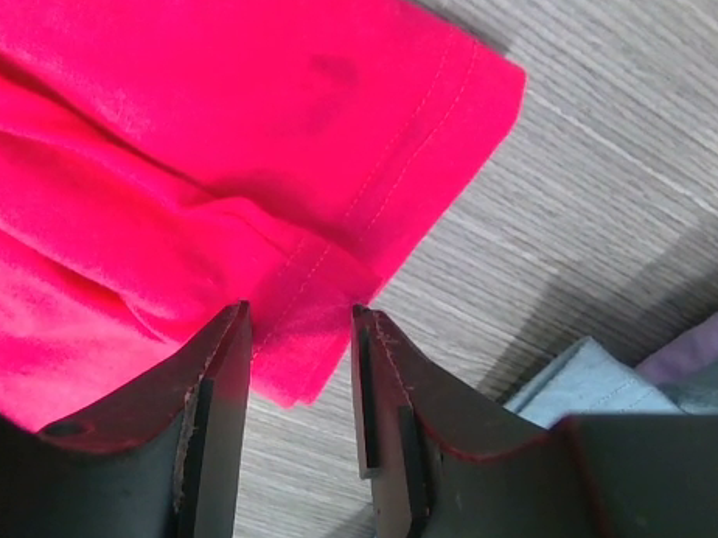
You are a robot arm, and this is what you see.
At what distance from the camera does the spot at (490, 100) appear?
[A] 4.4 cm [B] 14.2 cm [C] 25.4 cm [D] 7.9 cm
[B]
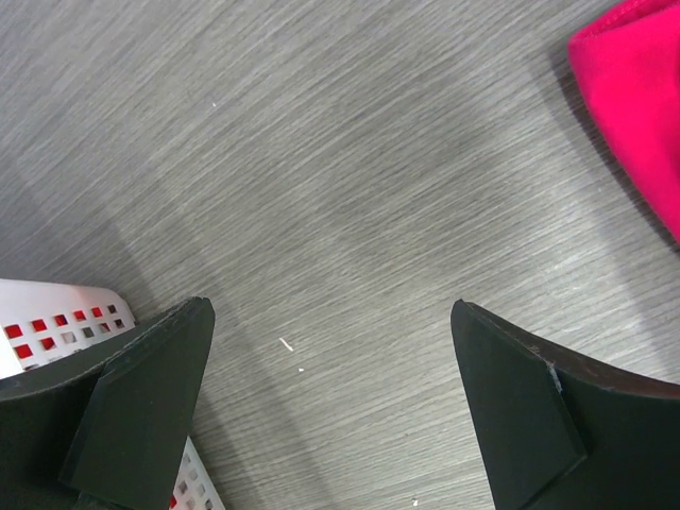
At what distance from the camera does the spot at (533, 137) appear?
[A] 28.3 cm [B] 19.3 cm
[B]
